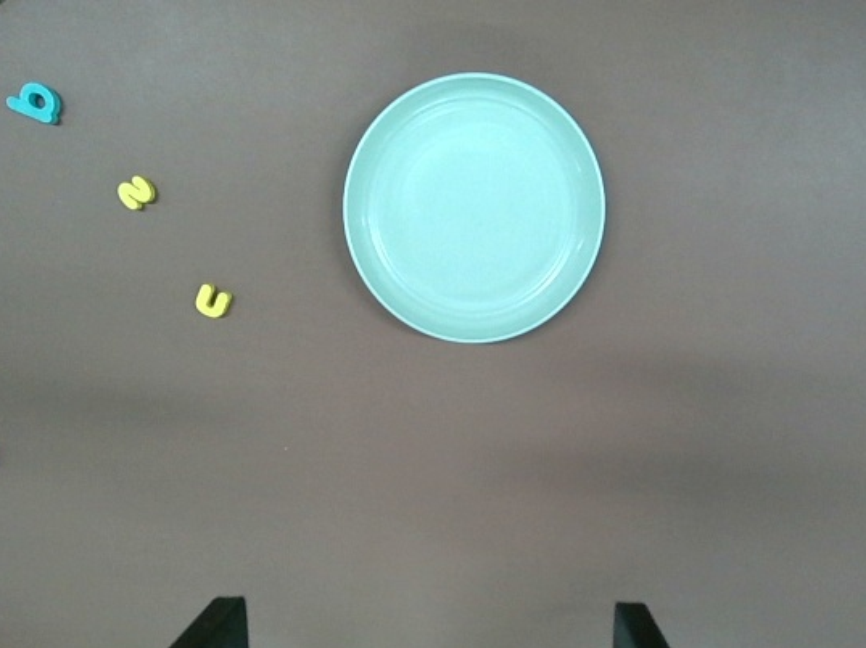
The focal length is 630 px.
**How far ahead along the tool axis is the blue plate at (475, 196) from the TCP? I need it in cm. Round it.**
Estimated 35 cm.

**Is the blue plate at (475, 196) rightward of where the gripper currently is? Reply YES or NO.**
YES

